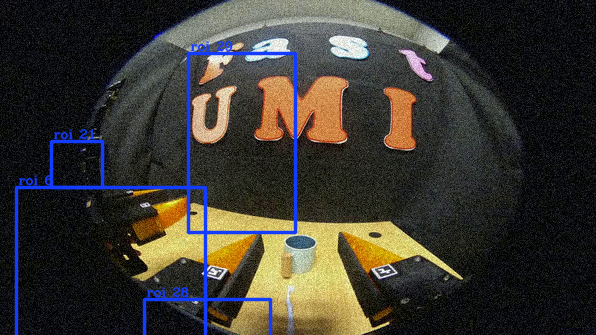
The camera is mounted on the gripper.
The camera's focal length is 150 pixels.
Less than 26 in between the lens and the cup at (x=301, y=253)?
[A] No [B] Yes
[B] Yes
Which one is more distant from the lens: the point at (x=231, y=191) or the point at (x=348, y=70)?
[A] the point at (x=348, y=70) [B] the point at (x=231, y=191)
[B] the point at (x=231, y=191)
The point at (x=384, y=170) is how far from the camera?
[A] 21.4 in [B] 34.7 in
[A] 21.4 in
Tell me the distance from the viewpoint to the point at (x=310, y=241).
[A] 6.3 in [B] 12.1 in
[B] 12.1 in
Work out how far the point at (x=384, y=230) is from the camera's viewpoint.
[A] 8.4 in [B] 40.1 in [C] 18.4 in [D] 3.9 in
[C] 18.4 in
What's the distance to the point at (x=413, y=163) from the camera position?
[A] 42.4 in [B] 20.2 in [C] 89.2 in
[B] 20.2 in
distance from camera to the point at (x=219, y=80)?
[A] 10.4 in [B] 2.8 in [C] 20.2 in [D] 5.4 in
[C] 20.2 in
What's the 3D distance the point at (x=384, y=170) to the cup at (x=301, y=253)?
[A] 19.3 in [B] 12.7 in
[A] 19.3 in
